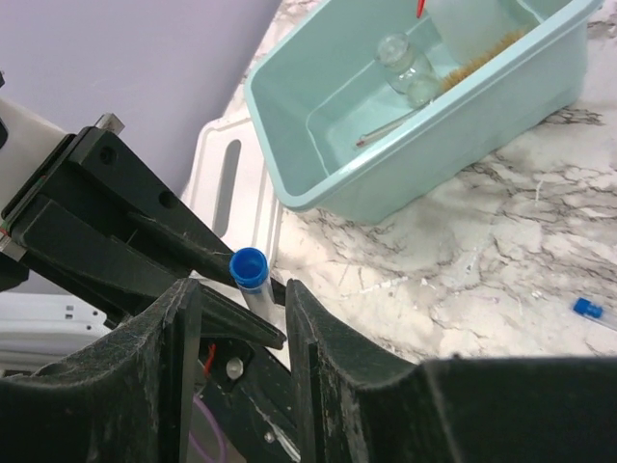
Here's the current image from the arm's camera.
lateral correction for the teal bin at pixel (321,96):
right
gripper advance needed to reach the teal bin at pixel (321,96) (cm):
39.9
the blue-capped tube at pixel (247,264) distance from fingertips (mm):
16
